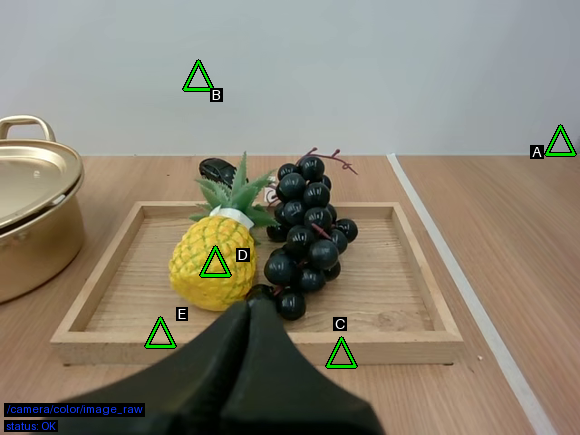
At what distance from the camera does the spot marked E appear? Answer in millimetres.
243 millimetres
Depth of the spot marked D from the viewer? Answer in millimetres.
225 millimetres
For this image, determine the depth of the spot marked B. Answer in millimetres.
423 millimetres
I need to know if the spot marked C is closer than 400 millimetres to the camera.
Yep
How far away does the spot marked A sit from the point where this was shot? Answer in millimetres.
481 millimetres
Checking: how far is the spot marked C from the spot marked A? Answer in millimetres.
468 millimetres
